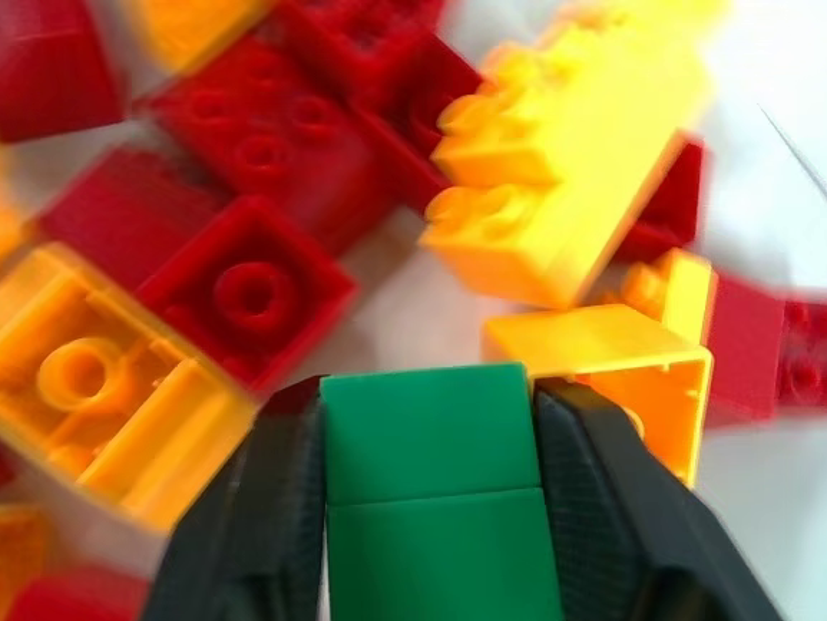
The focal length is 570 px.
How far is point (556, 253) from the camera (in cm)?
9.9
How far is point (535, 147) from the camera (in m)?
0.098
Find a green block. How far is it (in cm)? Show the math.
Location: (437, 529)
Edge pixels: (329, 596), (555, 573)
Apparent span = √((555 − 329)² + (596 − 573)²) = 227 px
Physical span ≈ 3.2 cm
Depth = focal length × physical span / apparent span = 570 × 3.2 / 227 = 8.0 cm
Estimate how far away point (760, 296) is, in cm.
12.0
